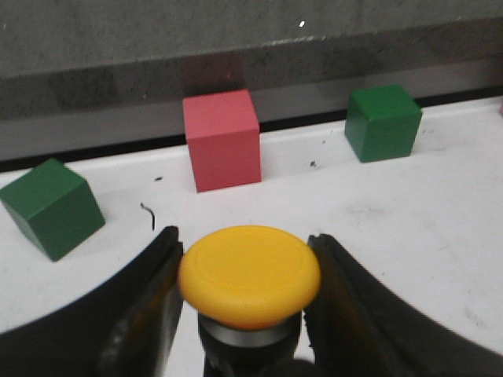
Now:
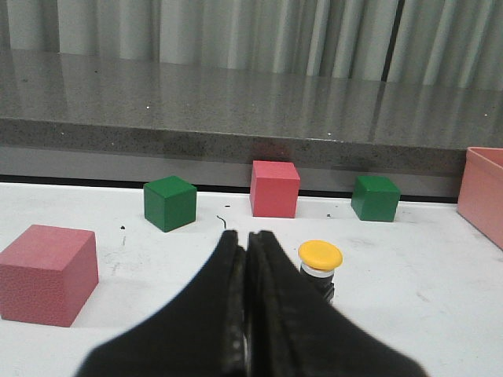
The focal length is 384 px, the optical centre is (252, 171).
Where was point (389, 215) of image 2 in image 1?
[404, 147]
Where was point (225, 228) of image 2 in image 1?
[154, 228]
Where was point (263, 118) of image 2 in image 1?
[193, 10]
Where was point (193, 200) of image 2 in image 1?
[87, 200]
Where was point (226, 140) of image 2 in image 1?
[130, 74]
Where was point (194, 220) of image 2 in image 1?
[103, 223]
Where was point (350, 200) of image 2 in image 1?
[343, 125]
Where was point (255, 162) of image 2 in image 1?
[185, 102]
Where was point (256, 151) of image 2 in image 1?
[185, 81]
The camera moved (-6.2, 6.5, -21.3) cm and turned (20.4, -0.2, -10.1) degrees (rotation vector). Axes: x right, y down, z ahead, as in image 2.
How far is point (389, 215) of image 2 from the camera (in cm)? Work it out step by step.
Match in image 1: (404, 147)
Lens distortion: small
Without the rotation = (404, 147) rotated by (-20.4, 0.2, 10.1) degrees = (403, 316)
Parallax in y = 316 - 215 = 101 px
Pixels from centre = 316 - 171 = 145 px
Depth = (focal length * move down - pixels from centre * move ahead) / parallax = (384 * 6.5 - 145 * (-21.3)) / 101 = (2496 - (-3088.5)) / 101 = 5584.5 / 101 = 55.3 cm
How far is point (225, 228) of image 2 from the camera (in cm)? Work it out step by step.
Match in image 1: (154, 228)
Lens distortion: small
Without the rotation = (154, 228) rotated by (-20.4, 0.2, 10.1) degrees = (121, 360)
Parallax in y = 360 - 228 = 132 px
Pixels from centre = 360 - 171 = 189 px
Depth = (focal length * move down - pixels from centre * move ahead) / parallax = (384 * 6.5 - 189 * (-21.3)) / 132 = (2496 - (-4025.7)) / 132 = 6521.7 / 132 = 49.4 cm
